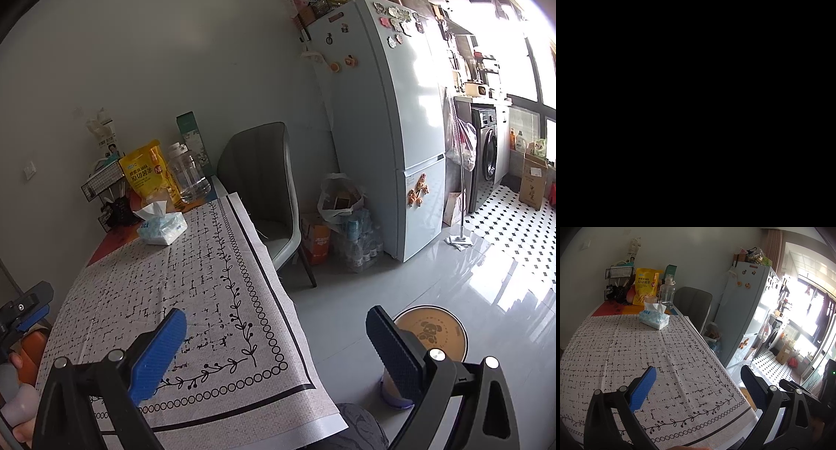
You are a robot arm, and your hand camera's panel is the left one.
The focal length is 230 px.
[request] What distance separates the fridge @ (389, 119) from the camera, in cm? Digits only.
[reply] 85
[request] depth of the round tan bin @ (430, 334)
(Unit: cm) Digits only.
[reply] 54
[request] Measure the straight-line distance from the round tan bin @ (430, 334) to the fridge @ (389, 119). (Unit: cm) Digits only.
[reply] 87
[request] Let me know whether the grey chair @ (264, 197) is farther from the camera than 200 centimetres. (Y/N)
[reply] N
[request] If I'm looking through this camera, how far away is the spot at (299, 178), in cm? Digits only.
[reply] 136
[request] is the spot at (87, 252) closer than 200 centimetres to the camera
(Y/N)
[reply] Y
